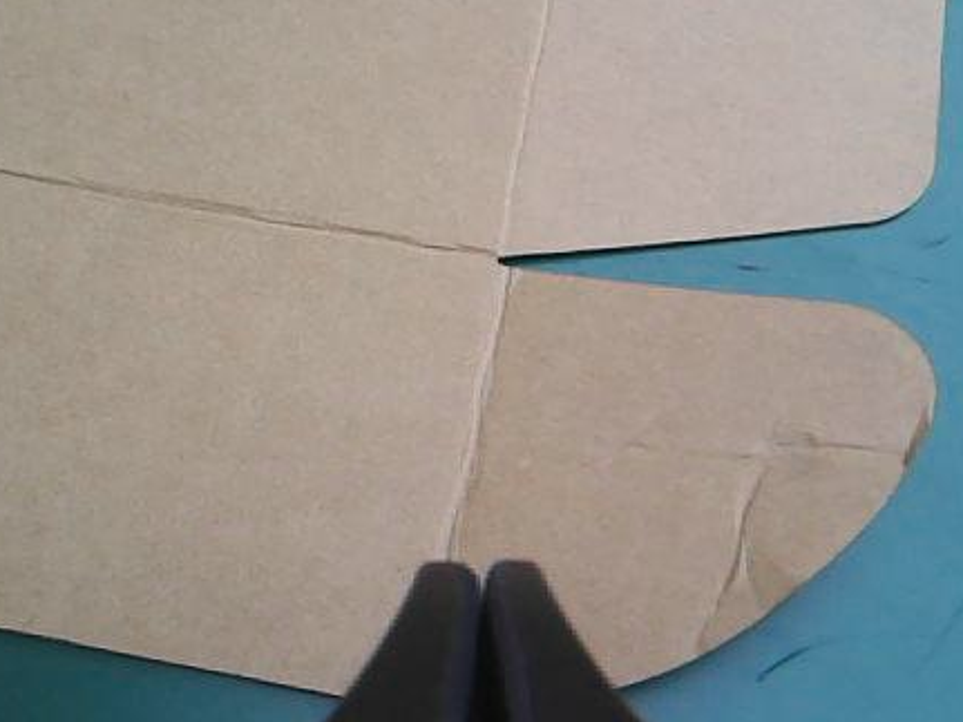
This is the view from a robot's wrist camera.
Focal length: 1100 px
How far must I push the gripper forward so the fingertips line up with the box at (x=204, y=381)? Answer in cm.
The along-axis distance from the fingertips to the box at (x=204, y=381) works out to 11.7 centimetres.
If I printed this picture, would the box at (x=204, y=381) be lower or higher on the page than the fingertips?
The box at (x=204, y=381) is higher in the picture.
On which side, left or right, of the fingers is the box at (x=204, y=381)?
In the photo, the box at (x=204, y=381) is found to the left of the gripper.
